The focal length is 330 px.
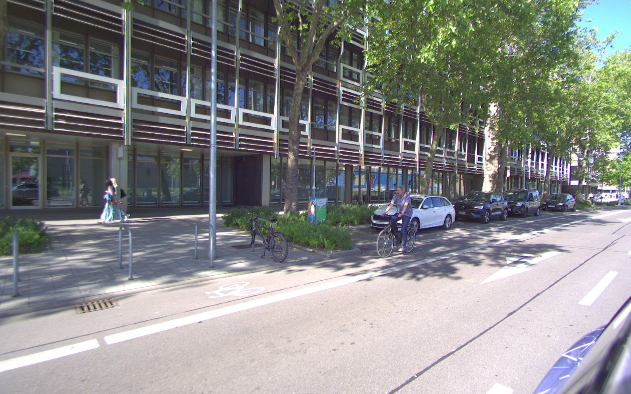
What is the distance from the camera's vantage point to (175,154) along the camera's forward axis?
19.3 m

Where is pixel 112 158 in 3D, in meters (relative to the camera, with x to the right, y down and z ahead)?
(-8.75, -1.47, 14.36)

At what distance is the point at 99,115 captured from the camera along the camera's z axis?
13.7 meters

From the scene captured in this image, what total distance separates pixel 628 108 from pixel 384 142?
22643 mm

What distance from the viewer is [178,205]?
18.9 meters

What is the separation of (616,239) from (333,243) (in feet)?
31.6

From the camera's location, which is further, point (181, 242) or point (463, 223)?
point (463, 223)

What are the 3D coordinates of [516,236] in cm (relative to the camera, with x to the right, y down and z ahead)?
(737, 150, 1172)

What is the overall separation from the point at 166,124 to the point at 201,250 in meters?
9.46

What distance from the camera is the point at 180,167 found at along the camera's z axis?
19.1m

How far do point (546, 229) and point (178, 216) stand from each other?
1597cm

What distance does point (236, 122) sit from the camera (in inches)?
659

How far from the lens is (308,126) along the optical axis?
65.1ft

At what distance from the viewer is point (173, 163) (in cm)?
1886

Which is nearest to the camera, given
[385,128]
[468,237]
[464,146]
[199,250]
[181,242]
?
[199,250]

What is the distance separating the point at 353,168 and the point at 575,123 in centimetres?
1977

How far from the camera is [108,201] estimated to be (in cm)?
1183

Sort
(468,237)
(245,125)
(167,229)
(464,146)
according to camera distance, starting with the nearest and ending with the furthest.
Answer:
(167,229)
(468,237)
(245,125)
(464,146)

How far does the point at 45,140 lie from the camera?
14976mm

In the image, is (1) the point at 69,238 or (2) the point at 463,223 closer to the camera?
(1) the point at 69,238

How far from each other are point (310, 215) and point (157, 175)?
1078cm

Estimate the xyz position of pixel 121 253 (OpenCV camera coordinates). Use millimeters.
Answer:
(-4335, 1334, 7467)
